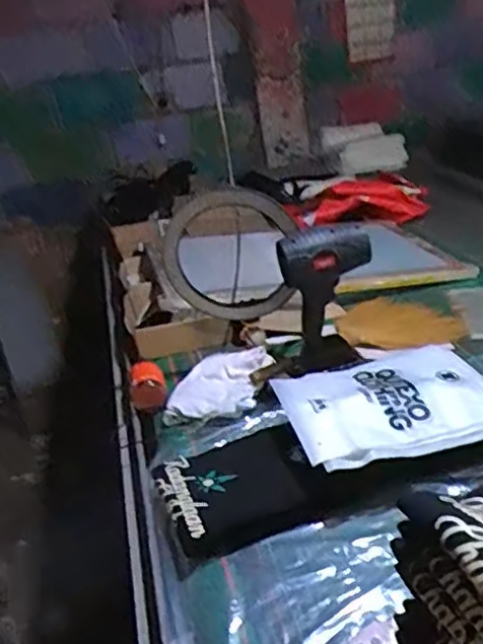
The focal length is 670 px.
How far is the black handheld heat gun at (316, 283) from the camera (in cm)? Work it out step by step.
Endpoints: (322, 227), (333, 370)
Real size ≈ 25.5 cm
Apparent size = √((333 − 322)² + (370 − 227)²) = 143 px
Distance = focal length × real size ÷ apparent size = 670 × 25.5 ÷ 143 = 119.5 cm
